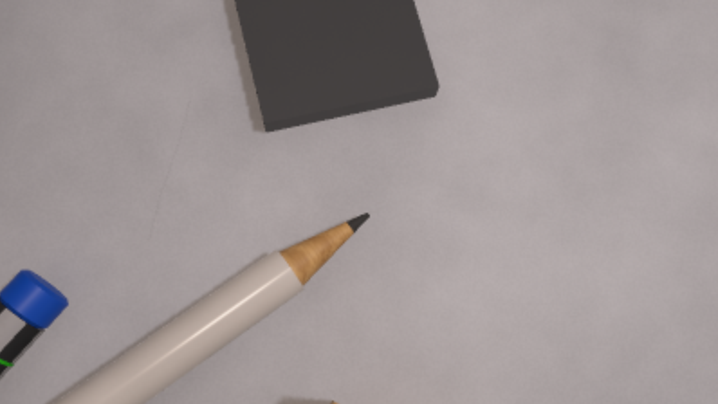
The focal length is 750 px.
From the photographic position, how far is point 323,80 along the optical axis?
0.221 m

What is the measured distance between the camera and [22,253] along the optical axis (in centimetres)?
21.3

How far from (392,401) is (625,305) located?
7.4 cm

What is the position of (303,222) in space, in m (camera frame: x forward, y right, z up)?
(0.219, -0.016, -0.006)

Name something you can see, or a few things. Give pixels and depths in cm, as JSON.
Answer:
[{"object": "tile", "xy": [331, 31], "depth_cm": 22.5}, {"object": "marker", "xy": [132, 379], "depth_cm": 19.3}]

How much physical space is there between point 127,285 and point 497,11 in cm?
13.9

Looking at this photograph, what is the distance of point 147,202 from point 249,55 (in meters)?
0.052

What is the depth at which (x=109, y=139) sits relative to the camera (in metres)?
0.222

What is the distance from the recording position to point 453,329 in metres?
0.214

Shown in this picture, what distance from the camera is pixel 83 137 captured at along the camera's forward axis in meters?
0.222

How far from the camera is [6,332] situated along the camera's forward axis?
194 mm

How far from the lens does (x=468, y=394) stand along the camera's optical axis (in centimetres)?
20.9

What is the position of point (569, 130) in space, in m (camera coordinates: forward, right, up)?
(0.230, 0.065, 0.022)

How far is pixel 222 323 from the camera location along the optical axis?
19.8 centimetres
